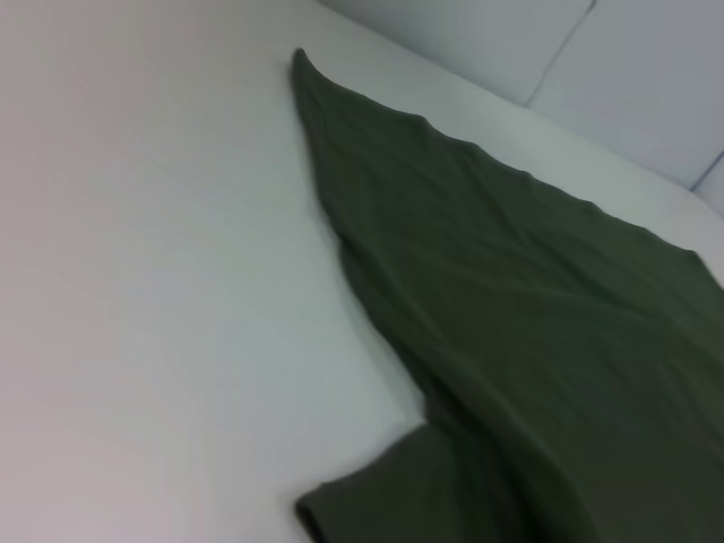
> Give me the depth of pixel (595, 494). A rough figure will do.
31 cm
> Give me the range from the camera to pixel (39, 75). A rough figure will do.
38 cm
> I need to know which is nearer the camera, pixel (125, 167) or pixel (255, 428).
Pixel (255, 428)
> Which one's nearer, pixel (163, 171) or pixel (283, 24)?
Pixel (163, 171)
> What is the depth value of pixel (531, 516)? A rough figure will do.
28 cm
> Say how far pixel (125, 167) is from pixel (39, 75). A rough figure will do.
8 cm
